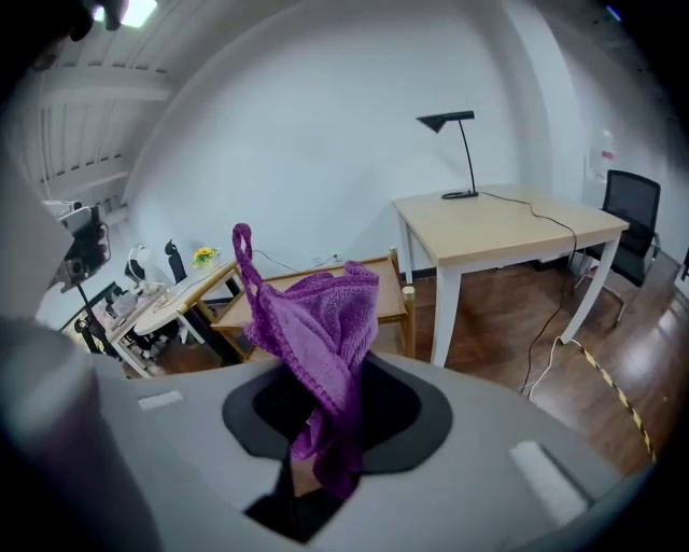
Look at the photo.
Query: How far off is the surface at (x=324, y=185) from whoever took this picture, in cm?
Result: About 115.5 cm from the camera.
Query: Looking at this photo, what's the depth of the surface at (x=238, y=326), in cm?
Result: Approximately 45.1 cm.
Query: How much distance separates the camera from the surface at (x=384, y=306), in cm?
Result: 35.2 cm, roughly.
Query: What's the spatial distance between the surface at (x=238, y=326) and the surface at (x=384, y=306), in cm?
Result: About 45.6 cm.
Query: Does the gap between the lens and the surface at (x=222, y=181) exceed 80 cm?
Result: yes
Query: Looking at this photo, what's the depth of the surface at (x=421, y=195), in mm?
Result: 1005 mm or so.
